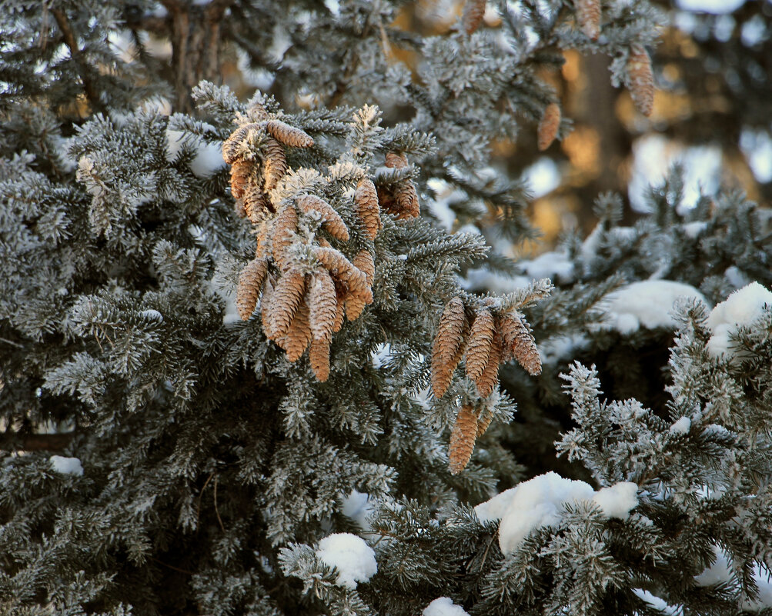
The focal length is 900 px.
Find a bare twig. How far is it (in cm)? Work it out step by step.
Position in the image: (216, 508)
Opposite edges: (215, 476), (223, 532)
Span in pixels = sqrt((223 - 215)**2 + (532 - 476)**2) = 57 px
Physical span ~ 5.5 cm
Distance from the camera = focal length * physical span / span in pixels = 900 * 5.5 / 57 = 86.8 cm
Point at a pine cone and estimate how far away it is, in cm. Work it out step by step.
Position in the image: (448, 345)
Opposite edges: (438, 397), (457, 298)
Span in pixels = sqrt((457 - 438)**2 + (397 - 298)**2) = 101 px
Physical span ~ 8.0 cm
Distance from the camera = focal length * physical span / span in pixels = 900 * 8.0 / 101 = 71.3 cm
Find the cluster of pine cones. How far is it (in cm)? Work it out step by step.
Position in the image: (296, 246)
Opposite edges: (262, 107), (326, 377)
Span in pixels = sqrt((326 - 262)**2 + (377 - 107)**2) = 277 px
Physical span ~ 20.6 cm
Distance from the camera = focal length * physical span / span in pixels = 900 * 20.6 / 277 = 66.9 cm
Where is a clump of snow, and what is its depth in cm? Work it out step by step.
Position in the image: (549, 505)
Opposite edges: (479, 517), (636, 490)
Span in pixels = sqrt((636 - 479)**2 + (517 - 490)**2) = 159 px
Physical span ~ 13.1 cm
Distance from the camera = focal length * physical span / span in pixels = 900 * 13.1 / 159 = 74.2 cm
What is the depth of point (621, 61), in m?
1.06
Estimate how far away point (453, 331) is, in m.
0.71
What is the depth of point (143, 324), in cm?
75.3
